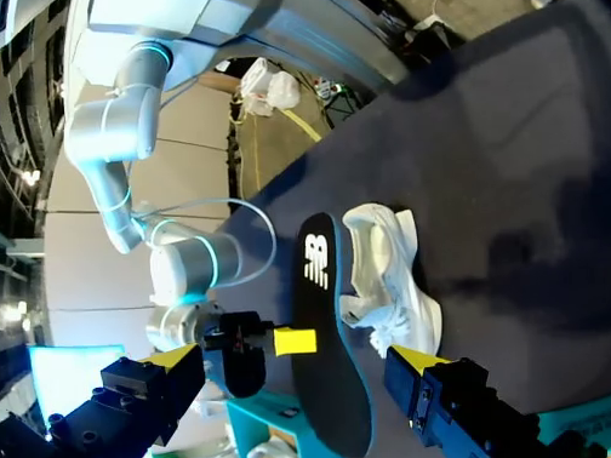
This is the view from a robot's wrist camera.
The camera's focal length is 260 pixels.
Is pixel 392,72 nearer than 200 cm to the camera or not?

yes

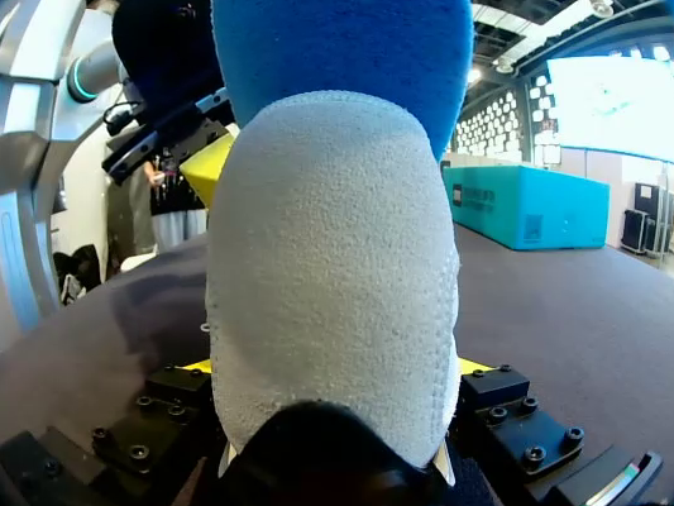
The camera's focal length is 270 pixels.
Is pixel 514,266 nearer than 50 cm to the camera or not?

yes

